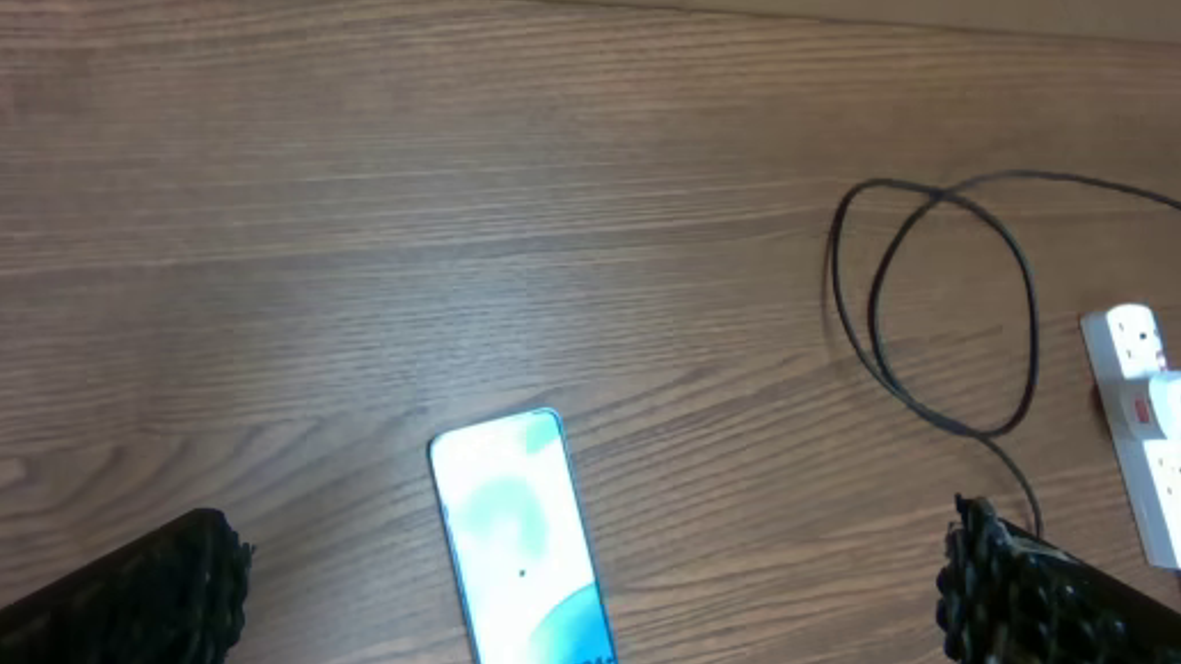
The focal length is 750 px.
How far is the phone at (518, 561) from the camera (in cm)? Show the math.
Actual span ≈ 7.3 cm
Edge pixels: (458, 575), (588, 546)
Span in pixels = √((588 − 458)² + (575 − 546)²) = 133 px
Distance from the camera = focal length × actual span / span in pixels = 750 × 7.3 / 133 = 41.2 cm
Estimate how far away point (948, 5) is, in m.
0.60
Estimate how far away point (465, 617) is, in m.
0.40
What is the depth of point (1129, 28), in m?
0.70
